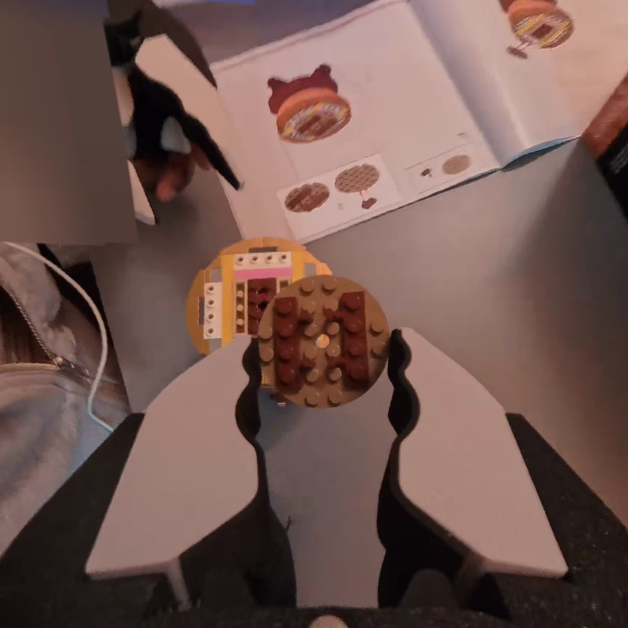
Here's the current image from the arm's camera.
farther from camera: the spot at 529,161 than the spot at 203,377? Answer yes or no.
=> Yes.
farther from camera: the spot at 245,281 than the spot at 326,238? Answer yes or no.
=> No.
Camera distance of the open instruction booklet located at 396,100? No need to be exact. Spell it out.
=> Three hundred thirty-three millimetres.
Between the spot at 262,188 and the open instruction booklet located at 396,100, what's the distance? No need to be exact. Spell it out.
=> One hundred twenty-six millimetres.
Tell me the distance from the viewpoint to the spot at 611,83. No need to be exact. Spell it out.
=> Three hundred twenty-two millimetres.
